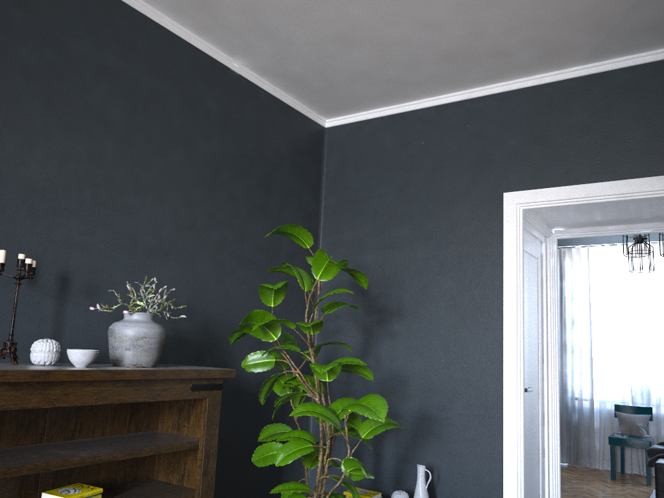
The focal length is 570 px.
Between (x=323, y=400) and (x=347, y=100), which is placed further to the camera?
(x=347, y=100)

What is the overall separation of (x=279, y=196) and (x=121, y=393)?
6.29 feet

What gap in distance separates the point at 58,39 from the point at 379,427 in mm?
2268

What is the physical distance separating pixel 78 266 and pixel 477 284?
7.39 feet

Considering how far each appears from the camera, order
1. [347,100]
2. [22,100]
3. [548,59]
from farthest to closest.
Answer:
1. [347,100]
2. [548,59]
3. [22,100]

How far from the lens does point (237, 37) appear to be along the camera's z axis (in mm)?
3254

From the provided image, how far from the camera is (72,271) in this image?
257 centimetres

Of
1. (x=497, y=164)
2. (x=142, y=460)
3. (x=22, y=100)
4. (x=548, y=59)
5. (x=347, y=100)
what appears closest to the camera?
(x=22, y=100)

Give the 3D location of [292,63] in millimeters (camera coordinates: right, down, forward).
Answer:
(-244, -1190, 3521)

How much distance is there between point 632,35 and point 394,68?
130 centimetres

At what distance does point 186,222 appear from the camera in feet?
10.3

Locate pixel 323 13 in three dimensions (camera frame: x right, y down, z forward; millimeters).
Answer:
(-42, -1267, 2975)

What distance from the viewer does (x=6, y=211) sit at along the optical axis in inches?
91.9

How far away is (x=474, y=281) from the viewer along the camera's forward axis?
140 inches

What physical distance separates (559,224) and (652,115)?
3.43 feet

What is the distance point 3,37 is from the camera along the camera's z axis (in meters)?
2.36

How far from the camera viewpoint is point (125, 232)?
2.81m

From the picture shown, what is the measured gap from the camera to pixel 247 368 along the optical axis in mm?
2980

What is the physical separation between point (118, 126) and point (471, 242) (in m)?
2.14

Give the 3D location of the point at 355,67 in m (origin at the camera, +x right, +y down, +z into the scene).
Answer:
(0.15, -1.17, 3.52)

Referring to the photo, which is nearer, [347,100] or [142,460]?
[142,460]

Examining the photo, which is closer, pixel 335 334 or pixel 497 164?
pixel 497 164

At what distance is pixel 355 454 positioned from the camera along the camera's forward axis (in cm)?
380
